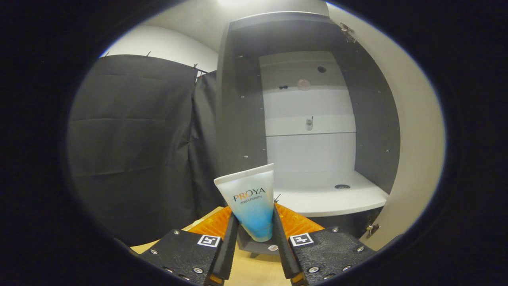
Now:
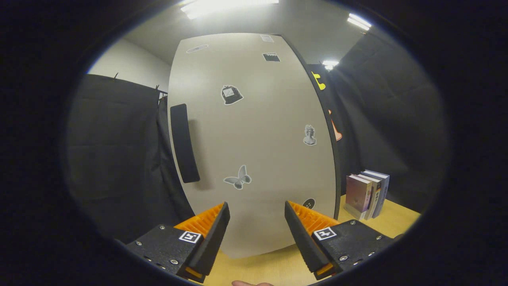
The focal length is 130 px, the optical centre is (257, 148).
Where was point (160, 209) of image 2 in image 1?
[178, 189]
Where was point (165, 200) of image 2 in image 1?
[186, 180]
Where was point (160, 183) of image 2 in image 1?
[185, 162]
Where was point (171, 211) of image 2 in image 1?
[189, 193]
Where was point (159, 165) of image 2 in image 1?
[188, 144]
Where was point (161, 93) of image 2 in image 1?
[199, 71]
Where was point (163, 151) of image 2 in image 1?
[194, 129]
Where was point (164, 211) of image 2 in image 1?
[182, 192]
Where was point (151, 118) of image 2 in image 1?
[186, 94]
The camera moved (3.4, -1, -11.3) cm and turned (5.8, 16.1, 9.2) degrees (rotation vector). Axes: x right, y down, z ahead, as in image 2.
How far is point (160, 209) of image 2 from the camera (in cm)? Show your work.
Match in image 1: (178, 189)
Lens distortion: too large to triangulate
Estimated depth ≈ 65.5 cm
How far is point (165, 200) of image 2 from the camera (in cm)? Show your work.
Match in image 1: (186, 180)
Lens distortion: too large to triangulate
Estimated depth ≈ 73.8 cm
